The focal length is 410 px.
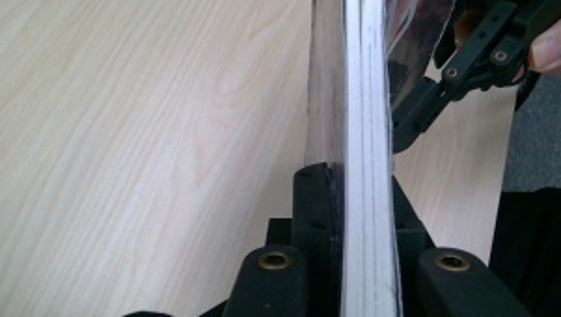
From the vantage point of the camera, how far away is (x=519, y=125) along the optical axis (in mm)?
1098

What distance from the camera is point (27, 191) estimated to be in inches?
13.76

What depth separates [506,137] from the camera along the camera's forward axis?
1.147ft

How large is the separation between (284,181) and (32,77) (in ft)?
0.859

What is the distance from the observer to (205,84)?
38.7 centimetres

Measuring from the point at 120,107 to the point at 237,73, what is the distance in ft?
0.365

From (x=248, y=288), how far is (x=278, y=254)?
11mm

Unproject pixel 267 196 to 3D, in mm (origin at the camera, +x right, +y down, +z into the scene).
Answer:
(-10, 32, 336)

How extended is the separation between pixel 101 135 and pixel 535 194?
1.384ft

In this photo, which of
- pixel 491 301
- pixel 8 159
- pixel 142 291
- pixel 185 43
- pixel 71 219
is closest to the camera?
pixel 491 301

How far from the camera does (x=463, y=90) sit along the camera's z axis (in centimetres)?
20.3

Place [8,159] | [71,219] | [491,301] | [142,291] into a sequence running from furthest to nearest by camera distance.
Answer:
1. [8,159]
2. [71,219]
3. [142,291]
4. [491,301]

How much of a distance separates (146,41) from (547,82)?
3.892ft

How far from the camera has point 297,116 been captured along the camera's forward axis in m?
0.369

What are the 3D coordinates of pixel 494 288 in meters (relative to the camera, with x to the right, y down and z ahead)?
(0.035, 0.021, 0.062)

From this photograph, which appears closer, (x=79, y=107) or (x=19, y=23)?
(x=79, y=107)

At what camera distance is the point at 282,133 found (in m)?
0.362

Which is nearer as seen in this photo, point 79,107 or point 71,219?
point 71,219

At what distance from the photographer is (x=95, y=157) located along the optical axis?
360mm

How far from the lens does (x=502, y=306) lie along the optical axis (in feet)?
0.189

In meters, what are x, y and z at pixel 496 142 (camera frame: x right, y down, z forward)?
(0.192, -0.014, 0.348)

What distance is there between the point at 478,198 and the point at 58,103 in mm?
381

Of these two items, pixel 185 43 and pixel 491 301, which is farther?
pixel 185 43
